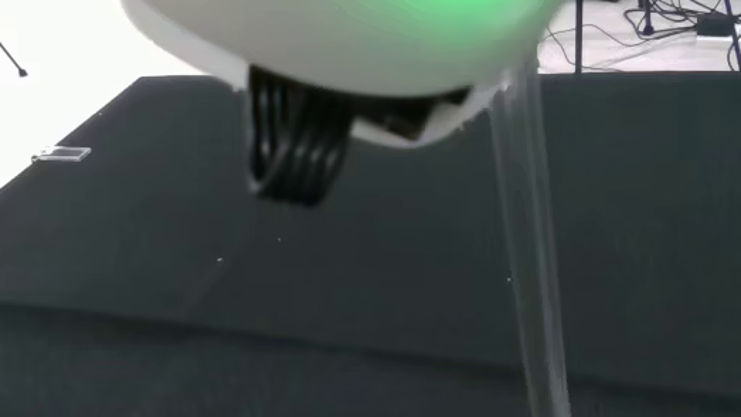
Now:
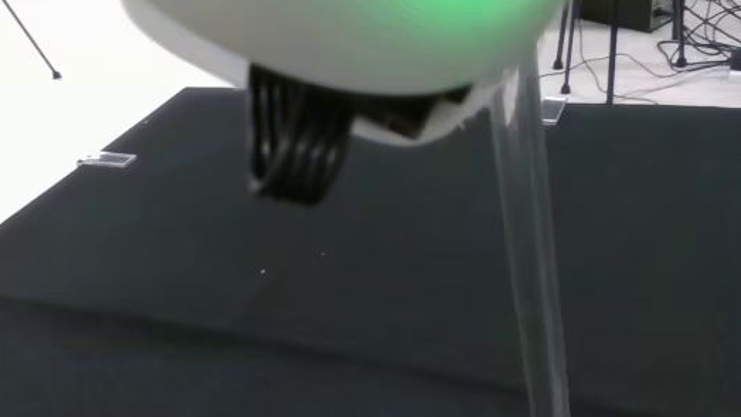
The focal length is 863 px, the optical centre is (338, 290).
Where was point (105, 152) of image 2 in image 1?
[60, 146]
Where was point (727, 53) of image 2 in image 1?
[693, 18]
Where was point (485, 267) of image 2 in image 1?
[440, 244]
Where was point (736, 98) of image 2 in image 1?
[703, 63]
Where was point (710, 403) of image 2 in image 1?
[662, 368]
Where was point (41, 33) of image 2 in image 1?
[5, 30]
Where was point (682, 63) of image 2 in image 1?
[649, 30]
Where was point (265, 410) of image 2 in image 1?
[222, 399]
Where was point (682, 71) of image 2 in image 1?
[649, 39]
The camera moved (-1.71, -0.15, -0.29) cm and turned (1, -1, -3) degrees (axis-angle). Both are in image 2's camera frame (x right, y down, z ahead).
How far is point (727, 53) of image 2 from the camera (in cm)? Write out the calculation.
Match in image 1: (693, 18)
Lens distortion: small
With the camera's turn undone = (693, 18) rotated by (-1, 1, 3) degrees = (722, 52)
Shift in x = 722 - 727 = -5 px, too small to triangulate
Depth by eye ≈ 255.6 cm
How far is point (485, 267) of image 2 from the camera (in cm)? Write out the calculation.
Match in image 1: (440, 244)
Lens distortion: small
With the camera's turn undone = (440, 244) rotated by (-1, 1, 3) degrees = (457, 265)
Shift in x = 457 - 485 = -28 px
Pixels from centre = 457 - 338 = 119 px
Depth = (focal length · move right - pixels from centre · move ahead) / shift = (863 · (-1.71) - 119 · (-0.29)) / (-28) = (-1475.73 - (-34.51)) / (-28) = -1441.22 / (-28) = 51.5 cm
